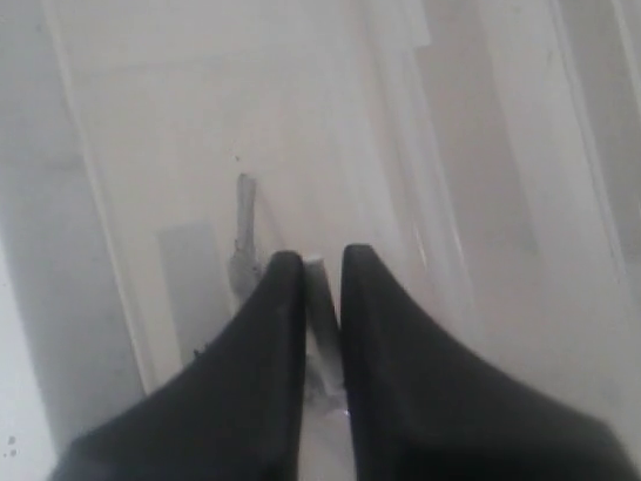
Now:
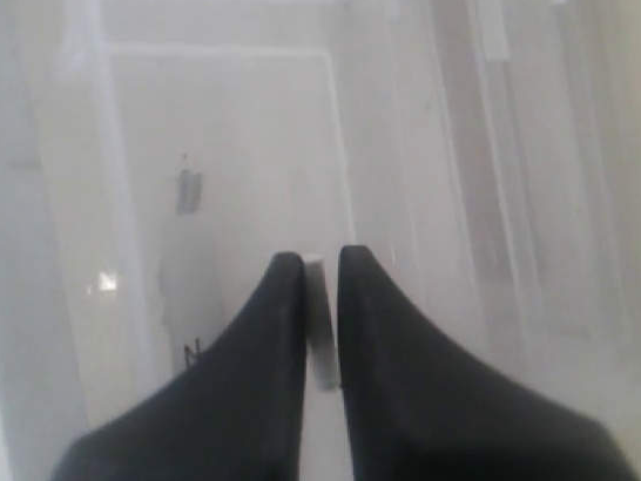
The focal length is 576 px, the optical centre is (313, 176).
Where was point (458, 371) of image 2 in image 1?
on the gripper
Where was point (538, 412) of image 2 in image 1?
on the gripper
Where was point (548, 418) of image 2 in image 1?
on the gripper
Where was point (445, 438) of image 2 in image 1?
on the gripper
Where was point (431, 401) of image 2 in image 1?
on the gripper
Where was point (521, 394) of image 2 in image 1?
on the gripper
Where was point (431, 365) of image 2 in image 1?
on the gripper
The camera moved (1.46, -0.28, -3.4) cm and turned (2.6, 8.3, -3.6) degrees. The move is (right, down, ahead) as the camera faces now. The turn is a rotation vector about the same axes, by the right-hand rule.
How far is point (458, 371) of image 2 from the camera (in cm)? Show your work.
In image 1: it moves with the camera, so can't triangulate
Depth ≈ 7.5 cm
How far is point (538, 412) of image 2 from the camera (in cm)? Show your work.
In image 1: it moves with the camera, so can't triangulate
Depth ≈ 6.6 cm
